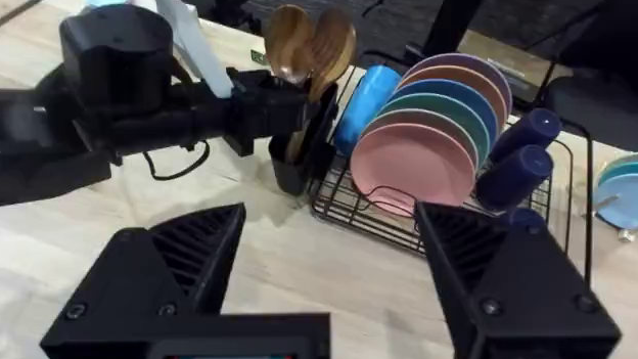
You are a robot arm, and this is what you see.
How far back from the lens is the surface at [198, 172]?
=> 0.602 metres.
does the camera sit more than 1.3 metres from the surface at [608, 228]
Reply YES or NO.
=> NO.
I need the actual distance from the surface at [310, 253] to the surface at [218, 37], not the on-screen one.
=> 0.472 metres.
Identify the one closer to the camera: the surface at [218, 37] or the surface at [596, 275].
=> The surface at [596, 275].
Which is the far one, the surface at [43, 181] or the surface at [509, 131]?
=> The surface at [509, 131].
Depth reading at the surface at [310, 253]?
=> 0.558 metres.
